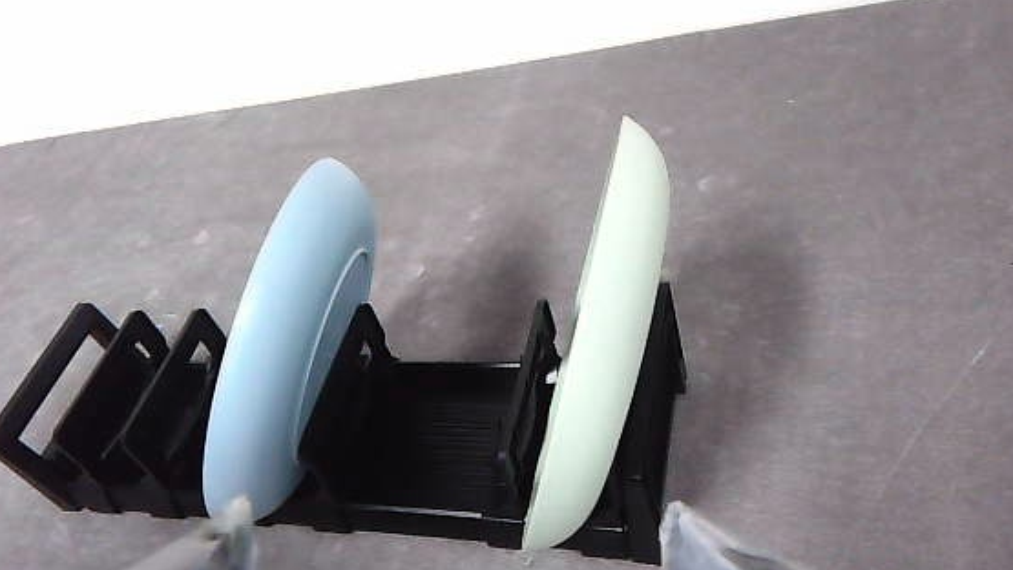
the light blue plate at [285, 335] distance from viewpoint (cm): 35
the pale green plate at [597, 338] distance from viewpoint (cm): 29
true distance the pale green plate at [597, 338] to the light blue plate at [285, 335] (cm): 14
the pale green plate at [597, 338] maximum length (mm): 171
